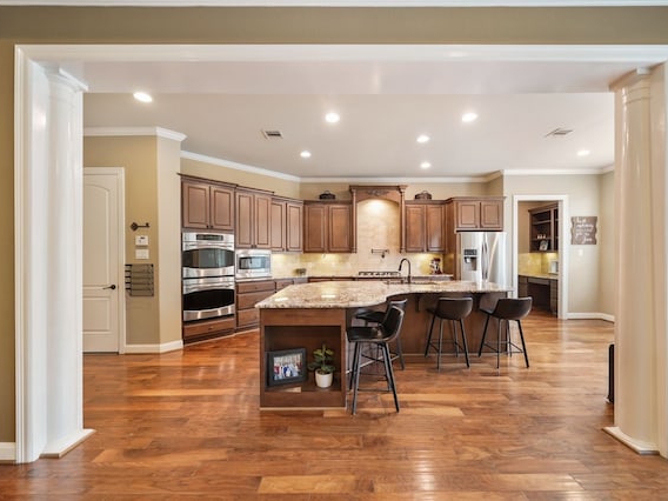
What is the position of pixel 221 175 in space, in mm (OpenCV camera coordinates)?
(-1882, -1254, 5877)

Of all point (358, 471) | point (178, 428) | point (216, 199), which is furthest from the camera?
point (216, 199)

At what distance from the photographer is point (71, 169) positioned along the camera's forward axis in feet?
7.61

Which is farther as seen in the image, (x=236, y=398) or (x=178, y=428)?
(x=236, y=398)

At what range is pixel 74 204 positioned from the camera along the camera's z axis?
2346 mm

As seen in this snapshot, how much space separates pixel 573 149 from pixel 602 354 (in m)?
3.00

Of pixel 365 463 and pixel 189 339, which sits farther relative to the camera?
pixel 189 339

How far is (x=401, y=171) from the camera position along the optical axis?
6.62 meters

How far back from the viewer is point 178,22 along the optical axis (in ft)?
6.92

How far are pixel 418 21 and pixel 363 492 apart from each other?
106 inches

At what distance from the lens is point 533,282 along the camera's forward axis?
7.79 metres

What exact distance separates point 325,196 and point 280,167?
1.10 metres

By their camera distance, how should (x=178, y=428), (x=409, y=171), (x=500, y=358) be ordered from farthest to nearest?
(x=409, y=171) → (x=500, y=358) → (x=178, y=428)

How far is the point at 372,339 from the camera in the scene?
2.79 m

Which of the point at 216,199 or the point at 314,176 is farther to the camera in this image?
the point at 314,176

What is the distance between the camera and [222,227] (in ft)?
17.4

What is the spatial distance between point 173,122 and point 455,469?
4448 millimetres

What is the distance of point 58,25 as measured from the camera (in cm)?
214

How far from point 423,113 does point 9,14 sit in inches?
136

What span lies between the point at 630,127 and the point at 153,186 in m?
4.77

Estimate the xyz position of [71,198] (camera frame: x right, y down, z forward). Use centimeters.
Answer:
(-172, -34, 232)

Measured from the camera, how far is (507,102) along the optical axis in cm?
359

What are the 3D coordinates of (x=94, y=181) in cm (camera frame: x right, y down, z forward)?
(-302, -87, 445)
